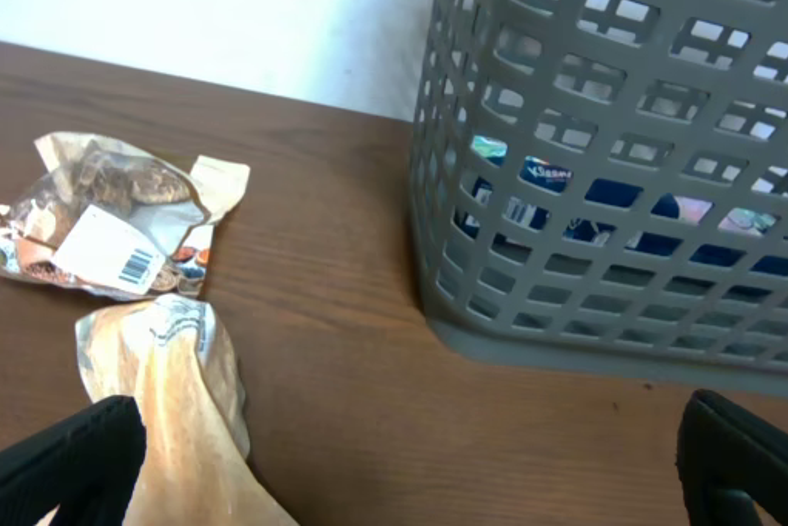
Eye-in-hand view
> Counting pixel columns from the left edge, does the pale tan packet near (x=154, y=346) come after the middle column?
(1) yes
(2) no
2
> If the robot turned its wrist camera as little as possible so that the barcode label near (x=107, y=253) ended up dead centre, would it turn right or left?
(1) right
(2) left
2
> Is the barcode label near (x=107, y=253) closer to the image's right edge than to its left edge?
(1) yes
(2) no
2
